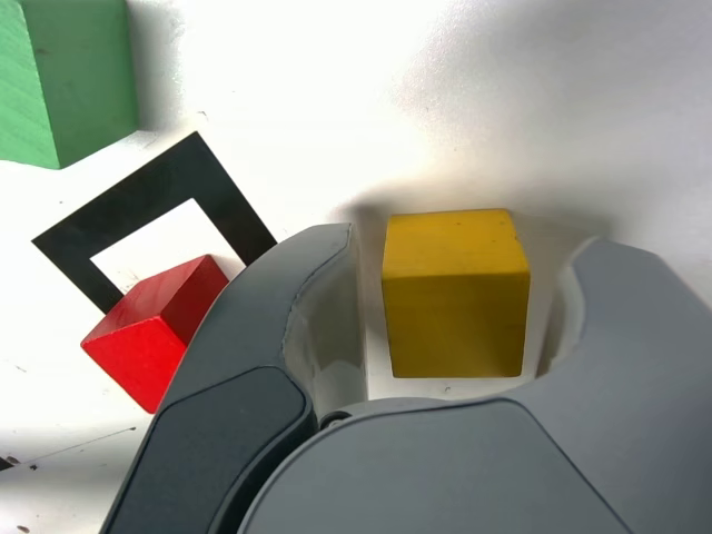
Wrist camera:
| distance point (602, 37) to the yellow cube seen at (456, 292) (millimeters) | 81 |
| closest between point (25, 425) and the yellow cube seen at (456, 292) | yellow cube seen at (456, 292) |
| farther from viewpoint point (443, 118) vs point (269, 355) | point (443, 118) |
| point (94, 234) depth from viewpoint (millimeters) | 177 |
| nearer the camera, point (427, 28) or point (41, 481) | point (427, 28) |
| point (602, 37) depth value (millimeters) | 118 |
